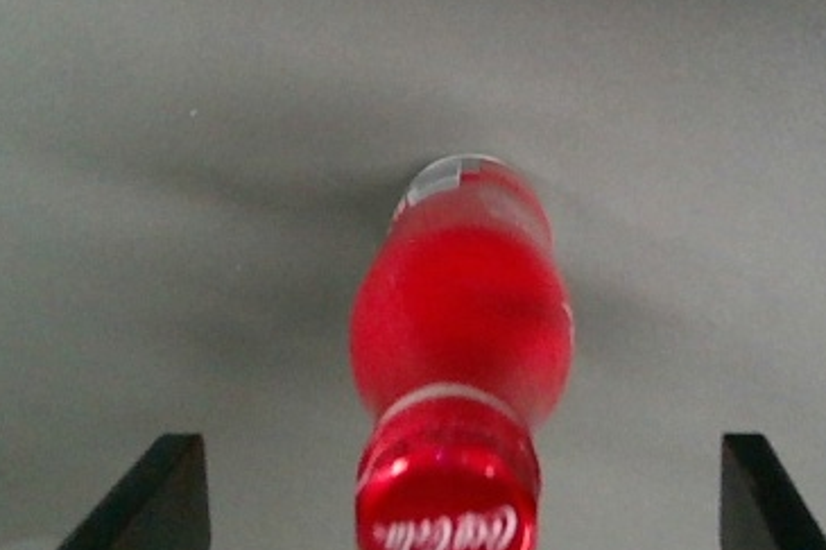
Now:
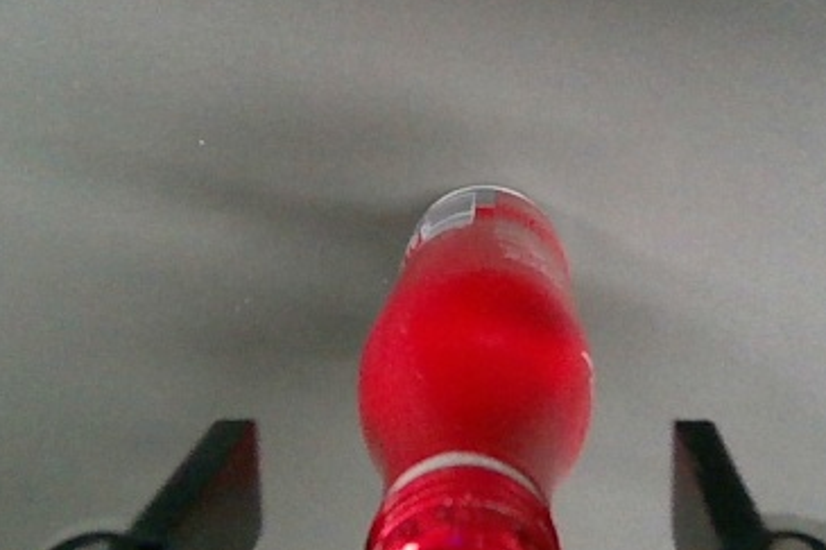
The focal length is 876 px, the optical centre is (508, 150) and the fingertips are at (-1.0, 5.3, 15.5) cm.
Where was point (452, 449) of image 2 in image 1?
[439, 381]
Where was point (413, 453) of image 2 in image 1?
[401, 386]
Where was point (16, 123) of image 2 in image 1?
[8, 96]
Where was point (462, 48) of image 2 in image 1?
[447, 20]
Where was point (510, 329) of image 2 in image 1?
[493, 279]
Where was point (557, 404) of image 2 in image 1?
[539, 347]
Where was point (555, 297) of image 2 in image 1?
[537, 253]
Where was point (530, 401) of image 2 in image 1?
[513, 343]
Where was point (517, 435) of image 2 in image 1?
[500, 371]
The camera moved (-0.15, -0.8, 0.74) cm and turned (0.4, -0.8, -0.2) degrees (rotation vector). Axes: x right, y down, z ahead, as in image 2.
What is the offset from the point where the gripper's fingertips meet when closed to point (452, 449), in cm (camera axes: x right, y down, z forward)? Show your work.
Match in image 1: (439, 381)
Lens distortion: small
Corrected for the turn = (439, 381) rotated by (-0.4, 0.8, 0.2) degrees = (450, 387)
Shift in y = 387 - 449 = -62 px
Pixels from centre = 387 - 150 = 237 px
Depth = (focal length · move down - pixels from centre · move ahead) / shift = (876 · (-0.8) - 237 · 0.74) / (-62) = (-700.8 - 175.38) / (-62) = -876.18 / (-62) = 14.1 cm
Right of the camera = (x - centre x) · depth / focal length = (452 - 508) · 14.1 / 876 = -0.9 cm
Down from the camera = (y - centre y) · depth / focal length = (449 - 150) · 14.1 / 876 = 4.8 cm
From the fingertips = (right, down, depth) - fingertips = (-0.9, 4.8, 14.1) - (-1.0, 5.3, 15.5) = (0.1, -0.5, -1.4) cm
Is that point where the fingertips would close? yes
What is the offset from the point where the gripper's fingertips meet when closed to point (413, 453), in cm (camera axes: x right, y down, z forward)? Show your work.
Match in image 1: (401, 386)
Lens distortion: small
Corrected for the turn = (401, 386) rotated by (-0.4, 0.8, 0.2) degrees = (412, 392)
Shift in y = 392 - 453 = -61 px
Pixels from centre = 392 - 150 = 242 px
Depth = (focal length · move down - pixels from centre · move ahead) / shift = (876 · (-0.8) - 242 · 0.74) / (-61) = (-700.8 - 179.08) / (-61) = -879.88 / (-61) = 14.4 cm
Right of the camera = (x - centre x) · depth / focal length = (413 - 508) · 14.4 / 876 = -1.6 cm
Down from the camera = (y - centre y) · depth / focal length = (453 - 150) · 14.4 / 876 = 5.0 cm
From the fingertips = (right, down, depth) - fingertips = (-1.6, 5.0, 14.4) - (-1.0, 5.3, 15.5) = (-0.6, -0.3, -1.1) cm
Is that point where the fingertips would close? yes
